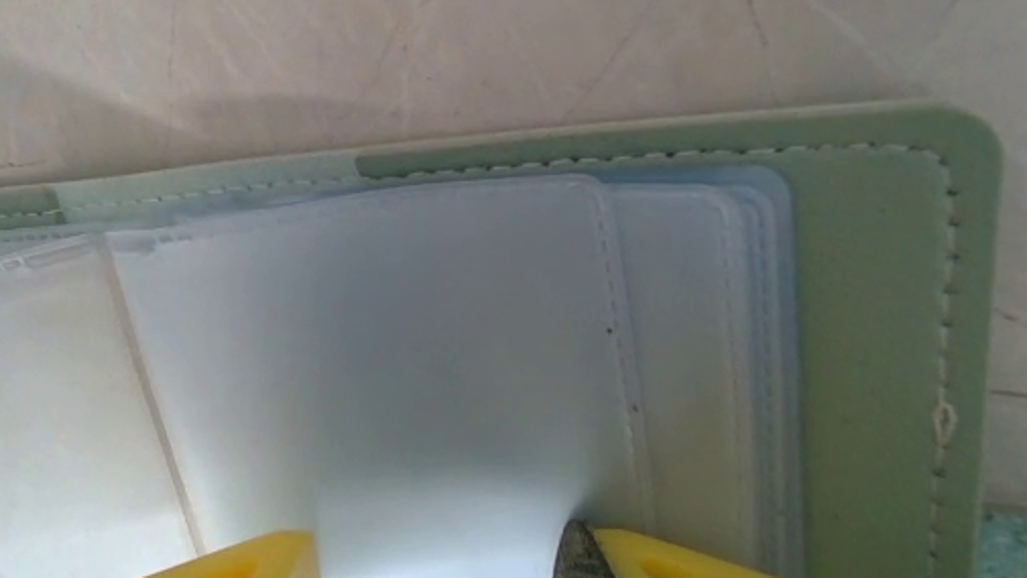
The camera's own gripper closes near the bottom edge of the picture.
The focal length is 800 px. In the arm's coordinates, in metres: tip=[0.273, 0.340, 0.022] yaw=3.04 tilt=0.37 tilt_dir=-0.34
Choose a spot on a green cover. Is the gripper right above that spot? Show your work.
Green cover: at (871, 328)
Where the gripper would land: (454, 556)
Gap right in the picture ≈ 0.040 m
Gap up in the picture ≈ 0.034 m
Picture right, in the arm's axes = (cos(yaw), sin(yaw)) = (cos(3.04), sin(3.04)) = (-0.995, 0.101)
Picture up, in the arm's axes = (-sin(yaw), cos(yaw)) = (-0.101, -0.995)
Move = gap right × picture right + gap up × picture up = 0.040 × (-0.995, 0.101) + 0.034 × (-0.101, -0.995) = (-0.043, -0.030) m
Goal = tip + move = (0.273, 0.340) + (-0.043, -0.030) = (0.230, 0.310) m
Length of the move = √((-0.043)² + (-0.030)²) = 0.052 m
Lined up (within 0.02 m)? 0.052 ≥ 0.02, so no
